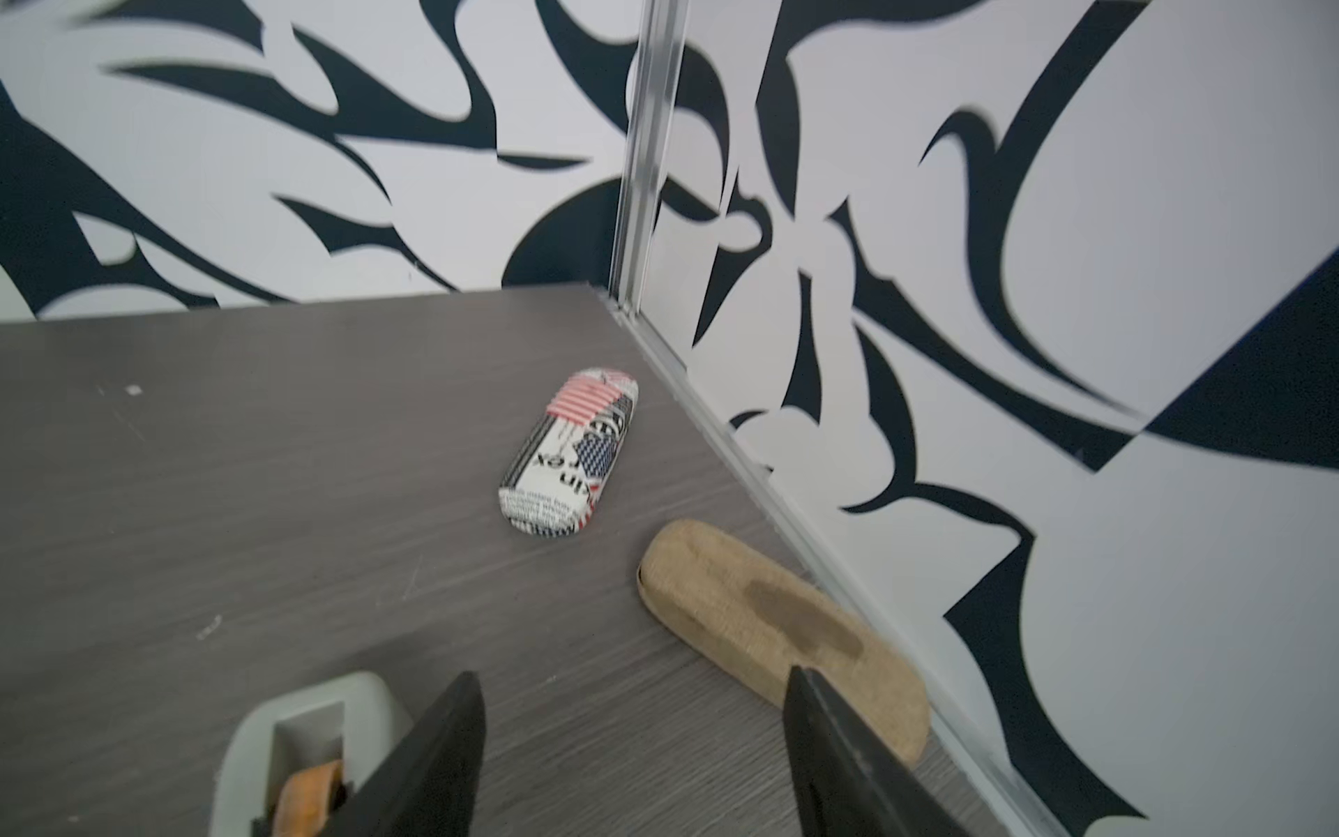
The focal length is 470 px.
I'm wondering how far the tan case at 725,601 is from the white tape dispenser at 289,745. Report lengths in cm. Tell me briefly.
Looks like 19.3 centimeters.
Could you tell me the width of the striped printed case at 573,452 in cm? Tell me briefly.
6.0 centimeters, roughly.
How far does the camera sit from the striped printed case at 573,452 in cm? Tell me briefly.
It's about 30.9 centimeters away.
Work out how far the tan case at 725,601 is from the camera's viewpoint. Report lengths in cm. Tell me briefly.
I'd say 25.5 centimeters.
